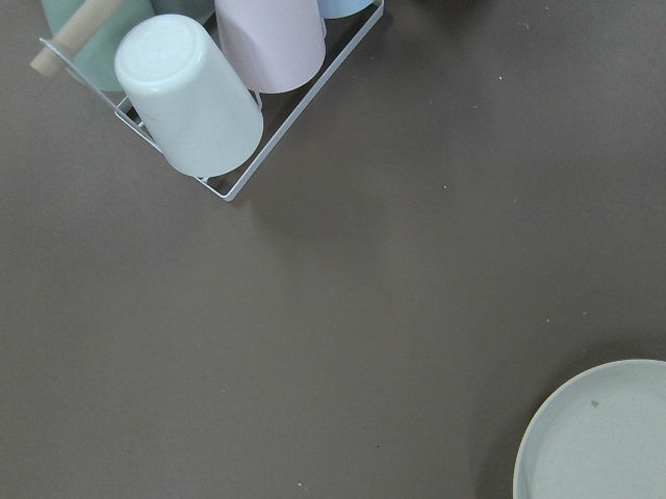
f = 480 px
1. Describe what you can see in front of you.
I see a plain brownish-grey surface with a few small specks on it. At the upper left, a white wire rack holds upside-down cups in pastel colors, and a pale plate is partly visible at the lower right.
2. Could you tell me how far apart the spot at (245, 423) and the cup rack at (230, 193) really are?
around 19.4cm
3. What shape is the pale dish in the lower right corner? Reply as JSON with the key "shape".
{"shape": "round"}
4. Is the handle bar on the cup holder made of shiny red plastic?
No, the bar is a light tan color and looks like wood.
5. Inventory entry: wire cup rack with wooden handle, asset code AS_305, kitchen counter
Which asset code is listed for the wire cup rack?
The asset code listed for the wire cup rack is AS_305.
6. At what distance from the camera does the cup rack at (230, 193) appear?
around 41.9cm
